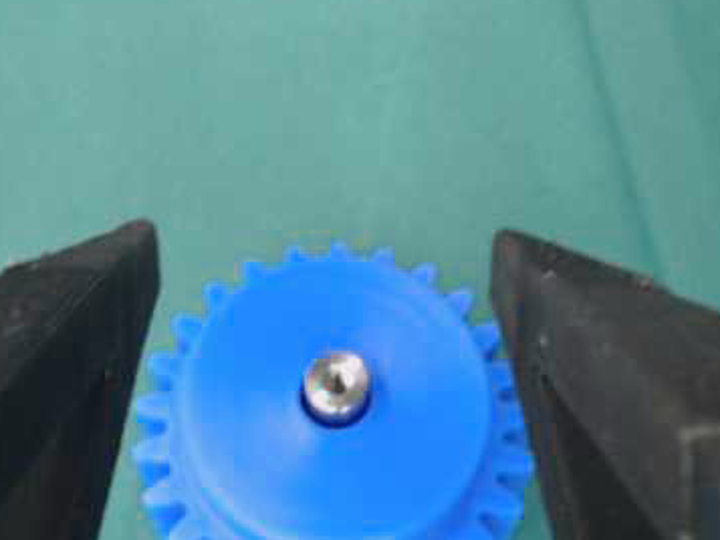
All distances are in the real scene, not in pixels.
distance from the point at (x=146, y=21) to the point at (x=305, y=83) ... 2 inches
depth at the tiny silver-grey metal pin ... 10 inches
